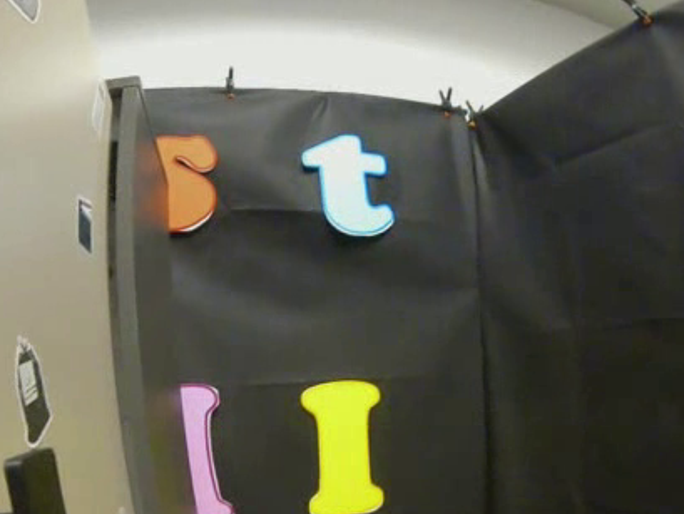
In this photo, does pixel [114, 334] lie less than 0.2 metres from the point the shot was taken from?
no
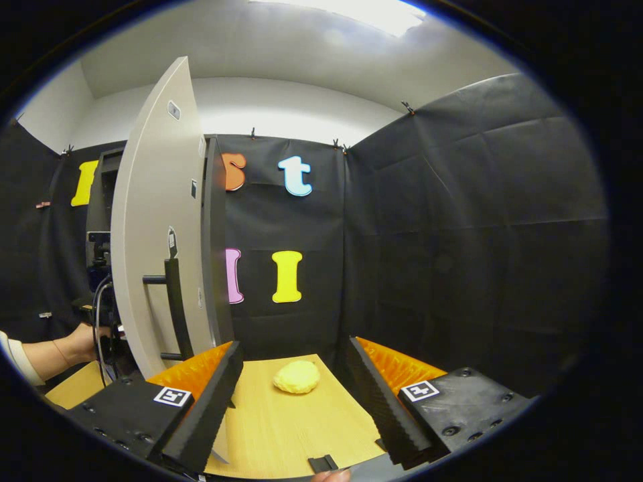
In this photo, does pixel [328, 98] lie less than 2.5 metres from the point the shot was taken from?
yes
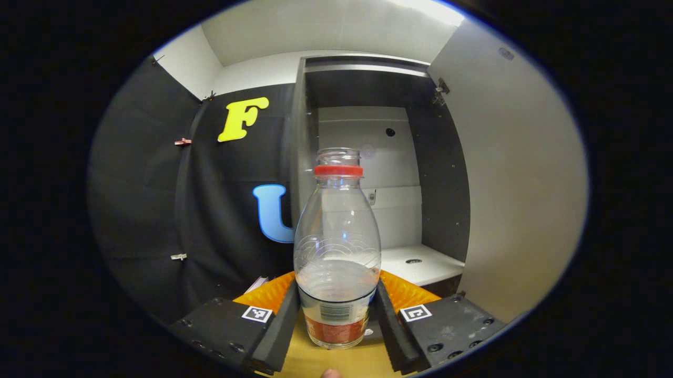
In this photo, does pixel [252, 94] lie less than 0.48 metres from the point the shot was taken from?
no
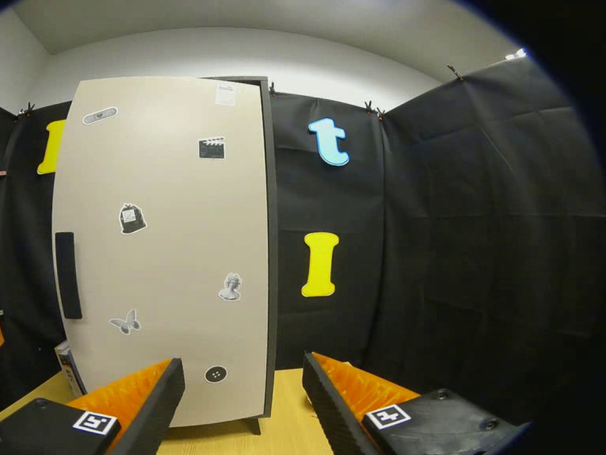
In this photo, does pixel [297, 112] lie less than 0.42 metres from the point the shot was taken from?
no
